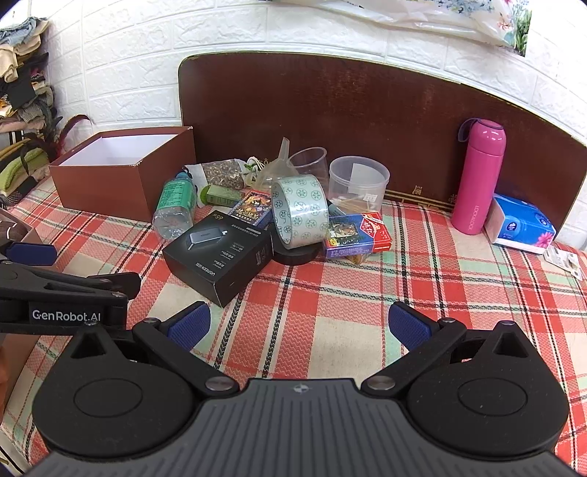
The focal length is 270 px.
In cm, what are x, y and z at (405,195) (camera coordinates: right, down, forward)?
(19.6, -8.1, 49.2)

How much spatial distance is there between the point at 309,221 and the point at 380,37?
332 millimetres

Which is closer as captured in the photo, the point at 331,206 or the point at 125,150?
the point at 331,206

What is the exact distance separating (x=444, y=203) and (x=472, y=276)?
0.18 metres

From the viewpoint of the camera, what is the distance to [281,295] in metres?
0.33

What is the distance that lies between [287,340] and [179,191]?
0.878 ft

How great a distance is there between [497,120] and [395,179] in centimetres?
22.8

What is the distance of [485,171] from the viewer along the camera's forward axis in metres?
0.35

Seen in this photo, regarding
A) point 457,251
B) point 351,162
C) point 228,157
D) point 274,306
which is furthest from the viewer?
point 228,157

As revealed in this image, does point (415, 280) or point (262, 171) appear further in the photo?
point (262, 171)

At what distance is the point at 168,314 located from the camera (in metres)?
0.29

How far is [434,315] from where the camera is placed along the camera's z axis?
31.1 cm

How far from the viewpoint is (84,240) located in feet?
1.23

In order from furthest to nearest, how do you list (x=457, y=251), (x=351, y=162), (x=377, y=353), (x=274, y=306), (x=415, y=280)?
1. (x=351, y=162)
2. (x=457, y=251)
3. (x=415, y=280)
4. (x=274, y=306)
5. (x=377, y=353)

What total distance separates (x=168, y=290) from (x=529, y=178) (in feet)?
2.12

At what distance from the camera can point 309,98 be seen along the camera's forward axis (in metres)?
0.42

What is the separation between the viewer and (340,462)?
0.115 ft

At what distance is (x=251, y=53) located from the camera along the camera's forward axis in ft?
1.26

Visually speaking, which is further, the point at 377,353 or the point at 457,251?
the point at 457,251

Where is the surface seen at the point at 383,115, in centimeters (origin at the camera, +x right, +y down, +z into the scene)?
(13.6, -20.2, 41.0)

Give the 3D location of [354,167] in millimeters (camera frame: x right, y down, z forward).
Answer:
(89, -119, 450)

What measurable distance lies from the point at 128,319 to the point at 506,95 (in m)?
0.69

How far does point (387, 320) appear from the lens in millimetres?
307
